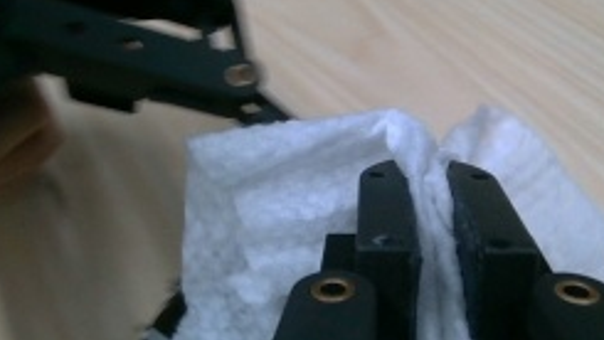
Check the photo: how much farther is the surface at (126, 121) than the surface at (496, 176) (meters)? Number only.
Answer: 0.124
How far off is the surface at (57, 173) from whoever took this picture (meters)? Number only.
Answer: 0.202
What's the distance from my viewpoint to the surface at (18, 289) (meters)? Number only.
Answer: 0.175
Can you tell if the surface at (235, 94) is more than 0.2 metres away from the camera? Yes or no?
Answer: No.
